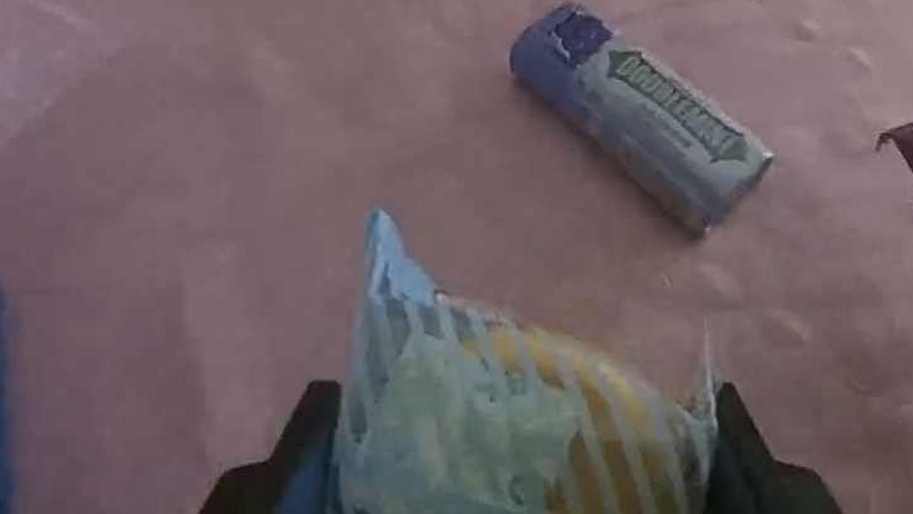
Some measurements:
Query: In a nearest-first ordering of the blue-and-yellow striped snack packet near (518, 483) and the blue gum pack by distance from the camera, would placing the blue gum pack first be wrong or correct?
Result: wrong
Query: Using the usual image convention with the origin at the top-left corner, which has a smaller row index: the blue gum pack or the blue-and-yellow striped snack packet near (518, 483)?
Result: the blue gum pack
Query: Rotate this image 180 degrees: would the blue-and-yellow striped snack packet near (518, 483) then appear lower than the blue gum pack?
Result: no
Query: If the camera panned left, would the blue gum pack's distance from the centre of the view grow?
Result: yes
